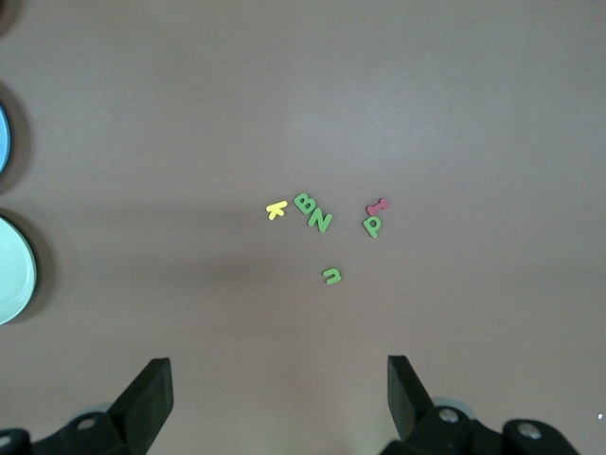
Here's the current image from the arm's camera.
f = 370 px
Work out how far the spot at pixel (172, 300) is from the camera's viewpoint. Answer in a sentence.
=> The spot at pixel (172, 300) is at a depth of 0.602 m.
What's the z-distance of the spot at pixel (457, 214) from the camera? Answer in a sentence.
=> The camera sees the spot at pixel (457, 214) at a depth of 0.579 m.
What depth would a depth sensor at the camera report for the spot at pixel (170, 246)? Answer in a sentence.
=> The distance between the camera and the spot at pixel (170, 246) comes out to 0.586 m.
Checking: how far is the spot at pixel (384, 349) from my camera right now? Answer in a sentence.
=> Measured from the camera, the spot at pixel (384, 349) is 0.622 m away.
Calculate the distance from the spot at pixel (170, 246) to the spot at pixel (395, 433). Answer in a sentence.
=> The segment joining the spot at pixel (170, 246) and the spot at pixel (395, 433) has a length of 0.511 m.
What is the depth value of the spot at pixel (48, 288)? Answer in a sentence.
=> Seen from the camera, the spot at pixel (48, 288) lies at a depth of 0.598 m.
